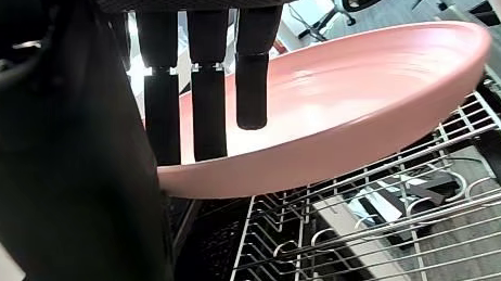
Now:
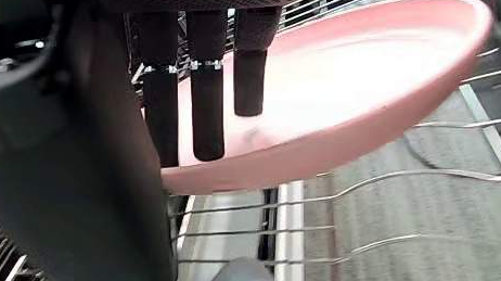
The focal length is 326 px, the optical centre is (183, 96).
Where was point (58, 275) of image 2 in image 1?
on the gripper
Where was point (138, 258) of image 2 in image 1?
on the gripper
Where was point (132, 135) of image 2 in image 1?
on the gripper
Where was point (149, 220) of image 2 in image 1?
on the gripper
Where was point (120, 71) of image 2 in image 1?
on the gripper
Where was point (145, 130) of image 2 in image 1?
on the gripper
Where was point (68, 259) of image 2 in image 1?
on the gripper
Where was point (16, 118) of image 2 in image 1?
on the gripper
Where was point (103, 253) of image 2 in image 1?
on the gripper
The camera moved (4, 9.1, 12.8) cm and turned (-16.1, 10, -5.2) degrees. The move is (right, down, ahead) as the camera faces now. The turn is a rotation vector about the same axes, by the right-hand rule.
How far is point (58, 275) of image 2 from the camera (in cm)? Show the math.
Match in image 1: it moves with the camera, so can't triangulate
Depth by eye ≈ 6.8 cm
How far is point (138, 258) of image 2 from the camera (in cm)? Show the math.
Match in image 1: it moves with the camera, so can't triangulate
Depth by eye ≈ 7.1 cm
